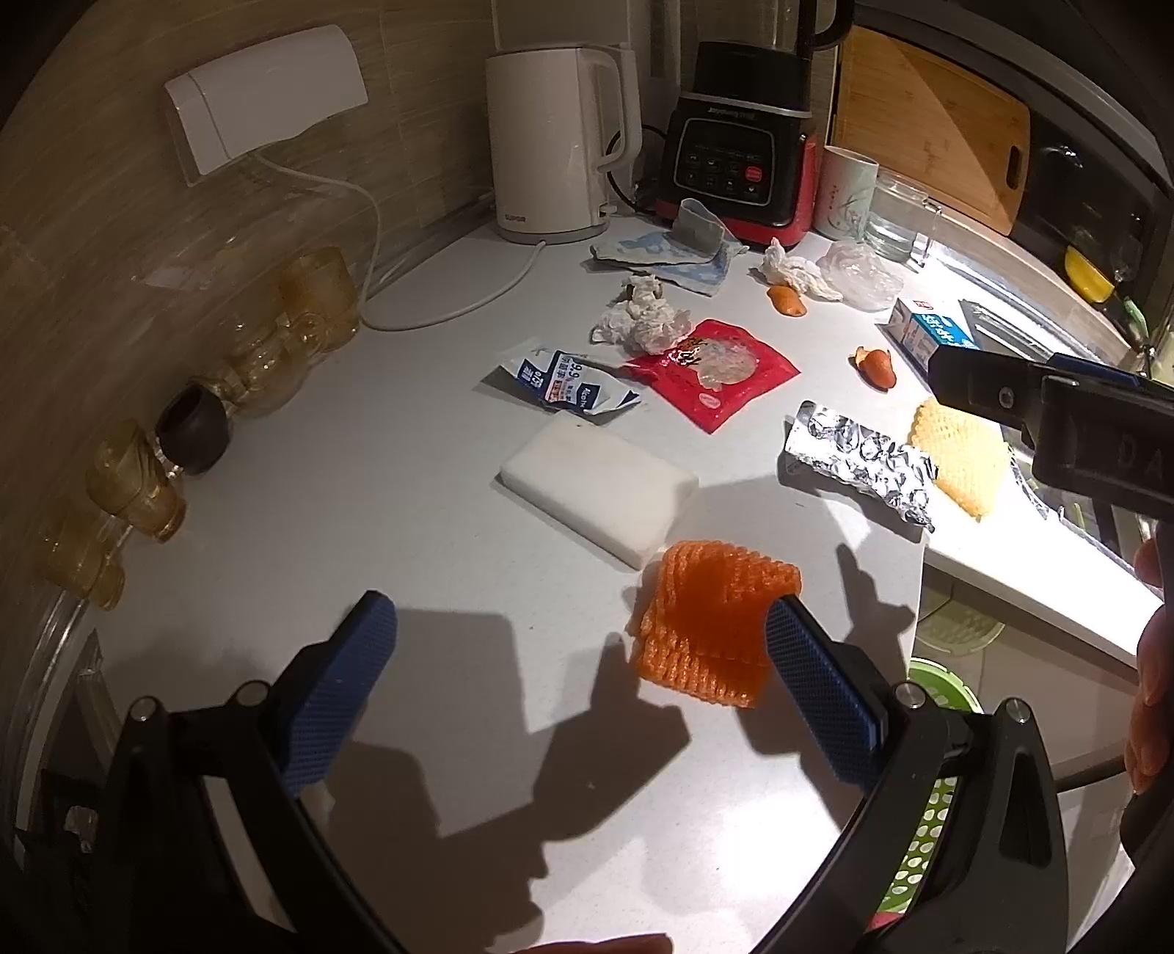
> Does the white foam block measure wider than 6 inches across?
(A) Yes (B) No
B
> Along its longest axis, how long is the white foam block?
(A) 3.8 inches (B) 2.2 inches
A
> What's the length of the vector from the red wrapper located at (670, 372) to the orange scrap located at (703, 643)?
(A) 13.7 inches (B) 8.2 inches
B
